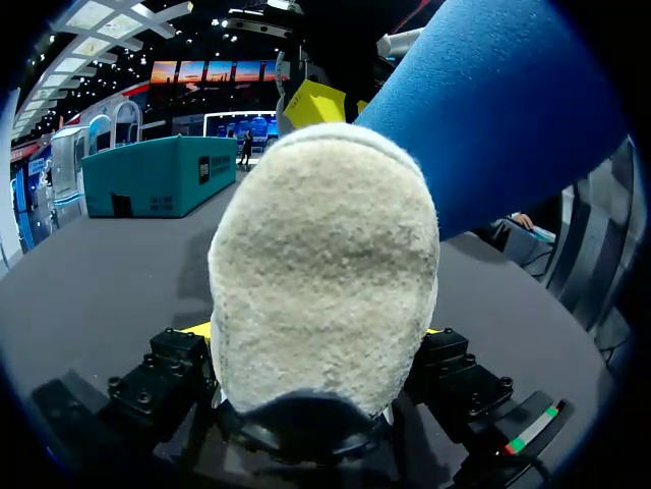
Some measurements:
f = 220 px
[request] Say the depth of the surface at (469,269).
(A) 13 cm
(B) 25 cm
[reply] (B)
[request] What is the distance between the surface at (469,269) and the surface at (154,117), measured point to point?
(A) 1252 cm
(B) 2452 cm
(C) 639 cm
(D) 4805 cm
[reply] (C)
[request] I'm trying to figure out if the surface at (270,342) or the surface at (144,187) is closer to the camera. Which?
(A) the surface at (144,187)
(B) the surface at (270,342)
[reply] (B)
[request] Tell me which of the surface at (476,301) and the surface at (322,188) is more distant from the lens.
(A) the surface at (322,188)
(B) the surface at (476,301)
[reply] (B)
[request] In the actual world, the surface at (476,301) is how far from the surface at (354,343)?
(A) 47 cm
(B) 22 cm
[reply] (B)
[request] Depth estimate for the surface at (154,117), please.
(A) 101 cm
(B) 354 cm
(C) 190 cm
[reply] (B)
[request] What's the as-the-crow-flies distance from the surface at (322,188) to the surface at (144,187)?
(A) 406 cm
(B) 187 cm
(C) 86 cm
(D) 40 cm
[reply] (D)
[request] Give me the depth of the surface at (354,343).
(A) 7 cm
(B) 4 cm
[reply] (B)
